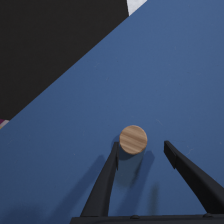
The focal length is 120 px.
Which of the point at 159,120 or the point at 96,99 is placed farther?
the point at 96,99

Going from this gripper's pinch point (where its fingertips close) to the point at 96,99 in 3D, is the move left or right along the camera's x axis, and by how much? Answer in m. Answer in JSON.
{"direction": "left", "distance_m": 0.066}

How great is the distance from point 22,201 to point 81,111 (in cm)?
17.1

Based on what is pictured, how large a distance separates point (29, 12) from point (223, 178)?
62.1 cm

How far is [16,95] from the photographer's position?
564mm

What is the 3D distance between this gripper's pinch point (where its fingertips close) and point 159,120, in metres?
0.057

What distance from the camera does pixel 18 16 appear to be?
39.6 centimetres

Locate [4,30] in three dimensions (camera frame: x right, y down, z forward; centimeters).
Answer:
(-32.6, -24.9, 40.0)

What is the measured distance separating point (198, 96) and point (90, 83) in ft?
0.624

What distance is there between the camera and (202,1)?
21.7 centimetres

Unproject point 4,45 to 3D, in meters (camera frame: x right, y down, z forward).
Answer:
(-0.346, -0.215, 0.426)

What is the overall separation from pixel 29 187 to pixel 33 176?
0.017 meters

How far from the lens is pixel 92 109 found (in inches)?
8.63

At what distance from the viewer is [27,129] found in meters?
0.248

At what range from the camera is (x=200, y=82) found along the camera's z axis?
17.5 centimetres

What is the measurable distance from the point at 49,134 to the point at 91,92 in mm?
108

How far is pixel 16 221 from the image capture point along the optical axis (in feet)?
0.662

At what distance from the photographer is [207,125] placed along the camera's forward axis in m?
0.156

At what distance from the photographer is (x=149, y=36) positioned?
0.229 meters

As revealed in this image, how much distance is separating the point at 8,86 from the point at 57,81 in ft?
1.296

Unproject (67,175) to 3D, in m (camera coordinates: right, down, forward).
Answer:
(-0.069, 0.102, 0.198)
